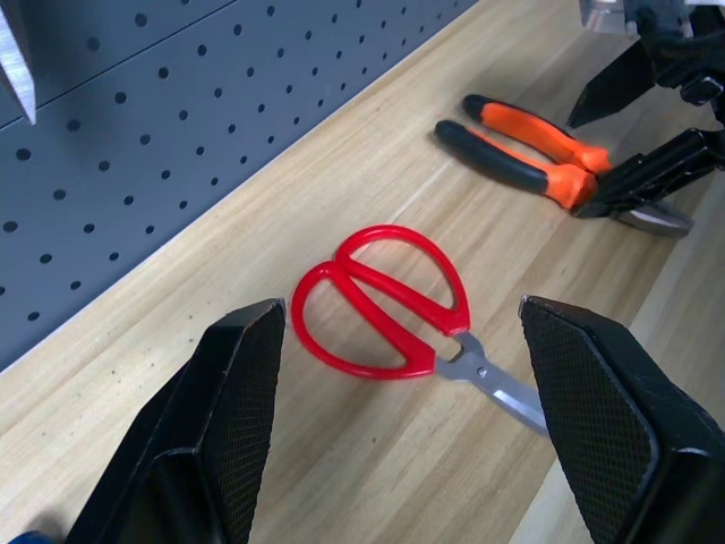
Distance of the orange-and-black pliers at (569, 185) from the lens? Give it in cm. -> About 26 cm.
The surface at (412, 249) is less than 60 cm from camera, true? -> Yes.
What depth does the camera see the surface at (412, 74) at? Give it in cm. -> About 35 cm.
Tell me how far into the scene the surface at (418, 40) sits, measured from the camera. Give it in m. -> About 0.36 m.
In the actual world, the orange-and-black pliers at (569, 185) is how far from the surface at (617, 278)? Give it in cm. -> About 6 cm.
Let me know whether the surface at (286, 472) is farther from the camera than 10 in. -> No.
